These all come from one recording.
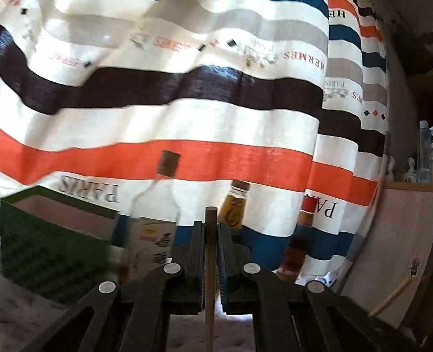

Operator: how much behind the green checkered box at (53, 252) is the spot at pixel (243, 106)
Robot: 15.5 cm, approximately.
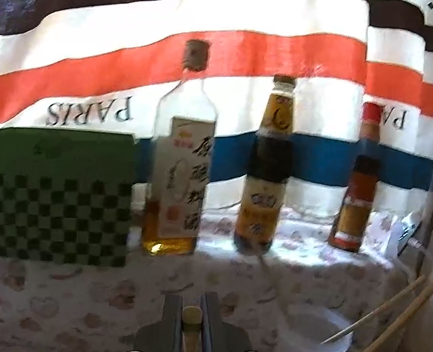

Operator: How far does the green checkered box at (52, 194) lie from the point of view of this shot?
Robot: Roughly 26.6 cm.
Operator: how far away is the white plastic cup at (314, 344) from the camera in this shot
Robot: Roughly 28.3 cm.
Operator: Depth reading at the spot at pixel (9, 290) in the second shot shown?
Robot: About 27.8 cm from the camera.
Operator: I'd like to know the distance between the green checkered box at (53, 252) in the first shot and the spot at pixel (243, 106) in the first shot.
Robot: approx 36.7 cm
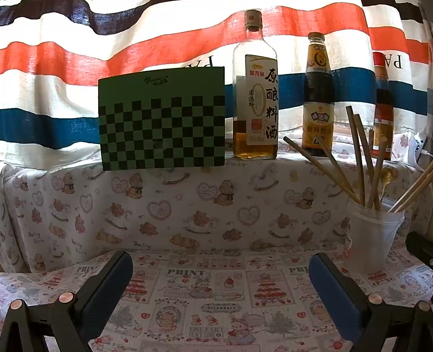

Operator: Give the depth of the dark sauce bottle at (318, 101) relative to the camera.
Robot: Depth: 31.8 cm.
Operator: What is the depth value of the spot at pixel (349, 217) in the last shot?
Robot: Estimated at 25.9 cm.
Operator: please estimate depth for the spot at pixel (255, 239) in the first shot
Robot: Roughly 33.4 cm from the viewpoint.
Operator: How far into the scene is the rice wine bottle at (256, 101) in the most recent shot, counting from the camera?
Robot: Roughly 29.0 cm from the viewpoint.
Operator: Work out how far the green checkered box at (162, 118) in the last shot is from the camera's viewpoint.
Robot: Around 25.5 cm.
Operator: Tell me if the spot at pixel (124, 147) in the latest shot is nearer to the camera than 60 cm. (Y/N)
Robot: Y
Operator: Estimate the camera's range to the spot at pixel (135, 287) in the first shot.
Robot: Looks like 6.7 cm.
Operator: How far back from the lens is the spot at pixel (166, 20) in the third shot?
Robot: 28.1 cm.
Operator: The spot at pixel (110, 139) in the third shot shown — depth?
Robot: Its depth is about 25.7 cm.
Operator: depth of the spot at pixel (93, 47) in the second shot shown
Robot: The depth is 33.4 cm.
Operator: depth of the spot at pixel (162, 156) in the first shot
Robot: About 28.5 cm.
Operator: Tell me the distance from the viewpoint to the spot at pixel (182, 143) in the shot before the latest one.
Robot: 33.3 cm, roughly.
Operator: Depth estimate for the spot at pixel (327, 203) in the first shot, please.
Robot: 40.3 cm from the camera.
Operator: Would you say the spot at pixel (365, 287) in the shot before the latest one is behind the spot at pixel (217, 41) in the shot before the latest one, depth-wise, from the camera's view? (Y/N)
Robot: Y
